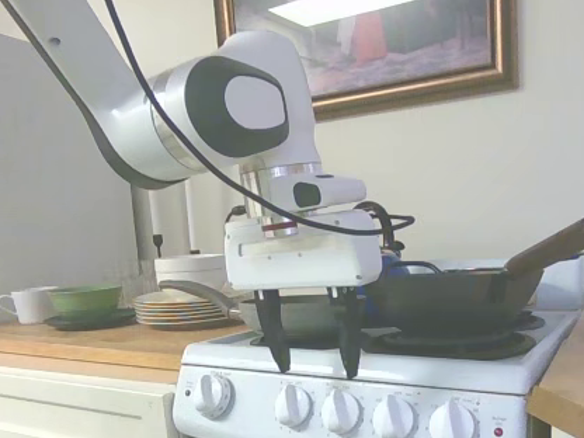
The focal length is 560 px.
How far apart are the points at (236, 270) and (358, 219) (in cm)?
17.8
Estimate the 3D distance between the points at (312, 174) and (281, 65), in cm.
10.6
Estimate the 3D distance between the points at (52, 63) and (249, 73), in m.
0.173
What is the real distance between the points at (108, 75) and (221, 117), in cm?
13.6
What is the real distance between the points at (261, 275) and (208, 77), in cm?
22.2
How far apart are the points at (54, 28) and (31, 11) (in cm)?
1.9
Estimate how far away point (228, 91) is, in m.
0.459
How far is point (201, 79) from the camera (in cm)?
45.2
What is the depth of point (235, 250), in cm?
63.0
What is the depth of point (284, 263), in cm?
58.8
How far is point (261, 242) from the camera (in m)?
0.605
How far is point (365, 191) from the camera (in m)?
0.556
